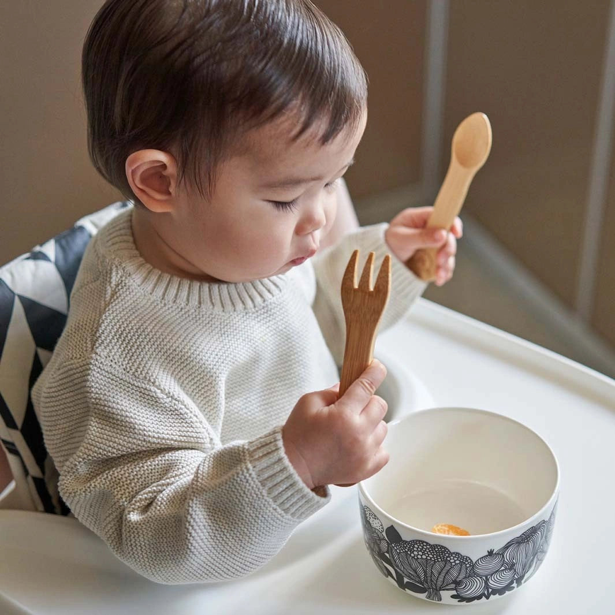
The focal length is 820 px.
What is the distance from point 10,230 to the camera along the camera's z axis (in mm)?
822

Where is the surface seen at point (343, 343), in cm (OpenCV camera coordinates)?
(4, 4, 84)

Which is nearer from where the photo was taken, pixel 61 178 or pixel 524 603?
pixel 524 603

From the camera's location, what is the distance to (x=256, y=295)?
70 cm

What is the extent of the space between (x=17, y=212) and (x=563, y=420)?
0.56 metres

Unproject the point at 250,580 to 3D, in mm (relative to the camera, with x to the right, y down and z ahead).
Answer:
(-42, 203, 606)

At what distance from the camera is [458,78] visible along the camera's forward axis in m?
1.86

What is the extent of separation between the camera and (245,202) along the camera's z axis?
59 cm

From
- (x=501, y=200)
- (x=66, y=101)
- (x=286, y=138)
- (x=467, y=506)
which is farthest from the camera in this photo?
(x=501, y=200)

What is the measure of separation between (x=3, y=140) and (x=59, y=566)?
0.40 m

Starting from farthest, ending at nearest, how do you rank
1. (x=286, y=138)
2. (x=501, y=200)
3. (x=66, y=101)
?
(x=501, y=200) > (x=66, y=101) > (x=286, y=138)

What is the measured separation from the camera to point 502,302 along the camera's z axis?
1864 millimetres

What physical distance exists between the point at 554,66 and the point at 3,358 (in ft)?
3.96

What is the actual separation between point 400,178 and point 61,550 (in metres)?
1.57

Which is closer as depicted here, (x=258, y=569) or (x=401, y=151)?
(x=258, y=569)

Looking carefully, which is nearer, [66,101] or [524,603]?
[524,603]

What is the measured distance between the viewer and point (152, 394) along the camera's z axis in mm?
598

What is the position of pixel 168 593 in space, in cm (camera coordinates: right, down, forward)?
(-10, 21, 60)

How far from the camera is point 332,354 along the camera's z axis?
857 mm

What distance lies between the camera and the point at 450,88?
1913mm

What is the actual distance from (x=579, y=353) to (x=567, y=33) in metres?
0.63

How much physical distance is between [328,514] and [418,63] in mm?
1476

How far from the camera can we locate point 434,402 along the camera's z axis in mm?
756
